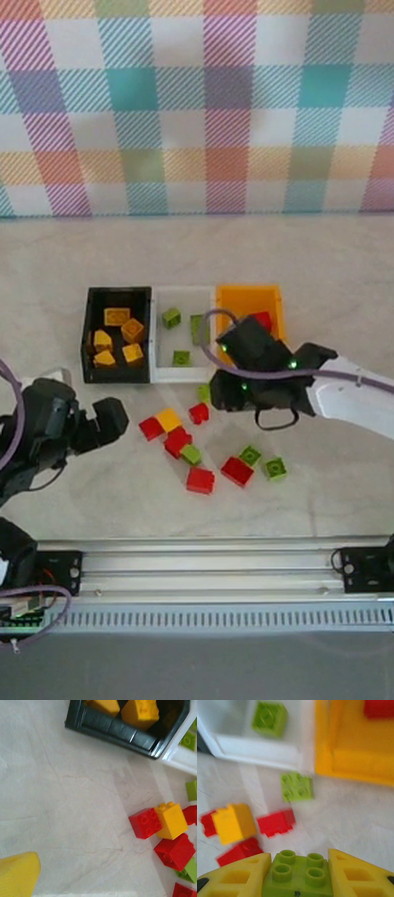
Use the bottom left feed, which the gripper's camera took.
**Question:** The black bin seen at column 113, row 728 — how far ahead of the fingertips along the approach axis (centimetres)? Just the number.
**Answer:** 12.7

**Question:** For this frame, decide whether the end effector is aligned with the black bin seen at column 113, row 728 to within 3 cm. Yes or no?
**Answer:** No

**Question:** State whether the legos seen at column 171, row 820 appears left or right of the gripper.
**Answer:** right

